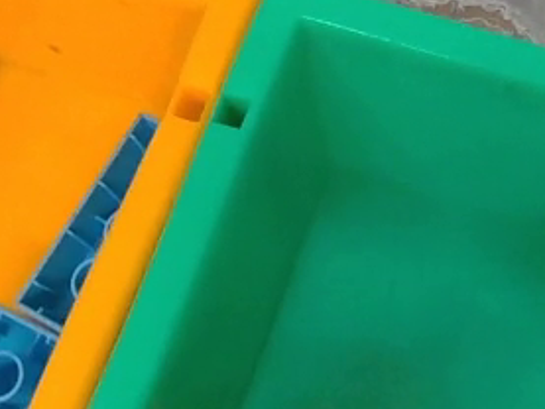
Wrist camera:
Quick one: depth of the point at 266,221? 18.3 centimeters
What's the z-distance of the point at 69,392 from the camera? 15.0 centimeters
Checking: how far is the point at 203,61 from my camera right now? 16.8 centimeters
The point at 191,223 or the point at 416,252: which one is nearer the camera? The point at 191,223
